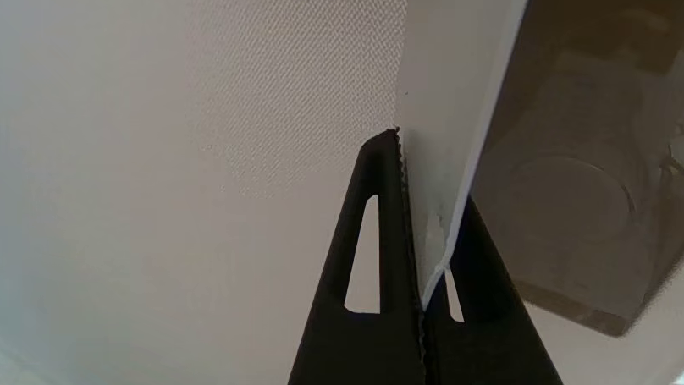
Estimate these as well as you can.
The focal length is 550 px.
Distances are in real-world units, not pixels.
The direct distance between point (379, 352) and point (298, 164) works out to 17.1 cm.
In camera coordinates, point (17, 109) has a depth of 34.7 cm.
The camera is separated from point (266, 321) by 37.5 cm.
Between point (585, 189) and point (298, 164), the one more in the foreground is point (585, 189).
